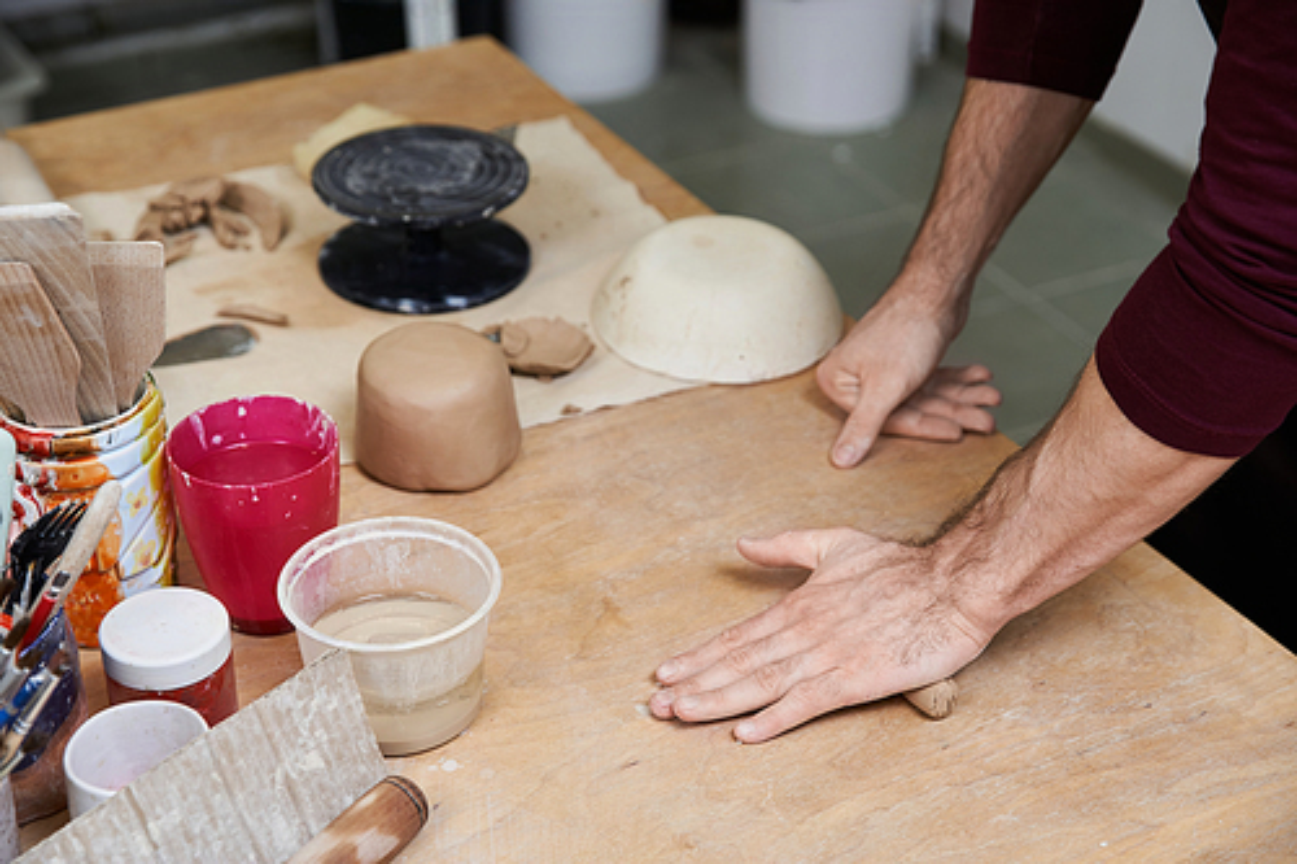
> Jaw opening for the clay cylinder at (434, 408) (cm)?
Just about 11.2 centimeters.
> Looking at the picture, what's the actual width of the paintbrush at (73, 556) (cm)?
I'd put it at 1.3 centimeters.
> Let me know whether the plastic container at (405, 634) exceeds 8 centimeters in width. Yes or no?
Yes
